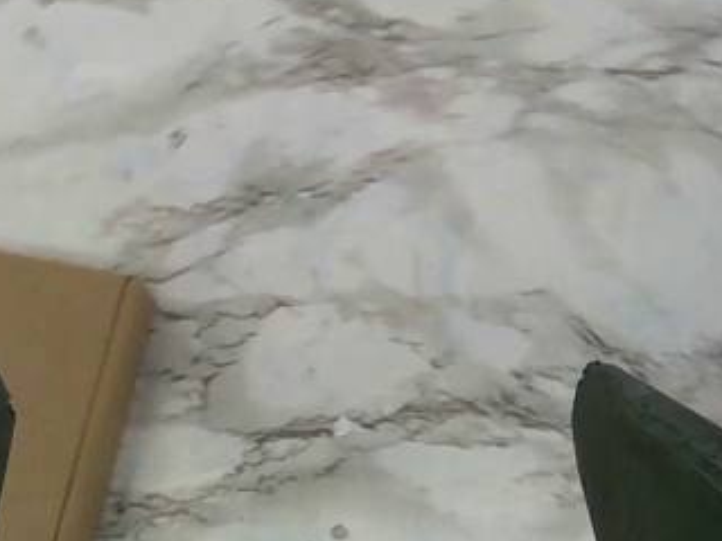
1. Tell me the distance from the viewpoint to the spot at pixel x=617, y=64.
41cm.
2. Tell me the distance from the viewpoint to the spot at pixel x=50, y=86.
40cm.
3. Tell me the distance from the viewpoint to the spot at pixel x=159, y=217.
38cm.
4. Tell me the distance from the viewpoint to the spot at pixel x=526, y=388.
36cm.
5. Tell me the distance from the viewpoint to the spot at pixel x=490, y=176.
39cm.
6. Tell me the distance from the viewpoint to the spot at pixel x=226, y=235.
38cm.
